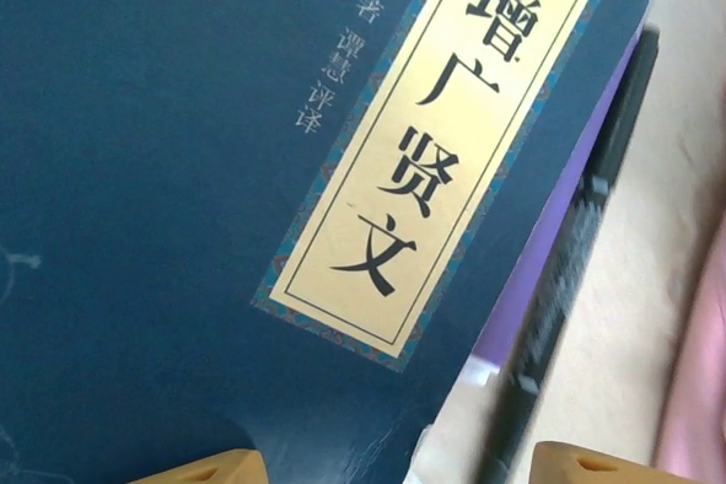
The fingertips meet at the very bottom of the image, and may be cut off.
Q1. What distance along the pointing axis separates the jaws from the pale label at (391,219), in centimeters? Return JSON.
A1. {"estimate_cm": 1.5}

